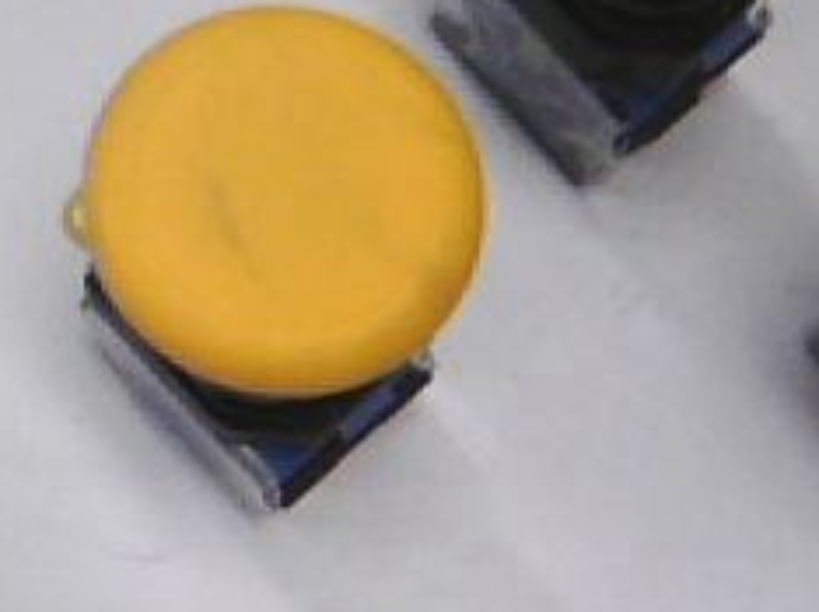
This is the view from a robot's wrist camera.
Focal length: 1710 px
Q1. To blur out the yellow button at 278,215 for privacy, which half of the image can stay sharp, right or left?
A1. Right

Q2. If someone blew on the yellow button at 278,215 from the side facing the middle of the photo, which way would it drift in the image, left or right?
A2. Left

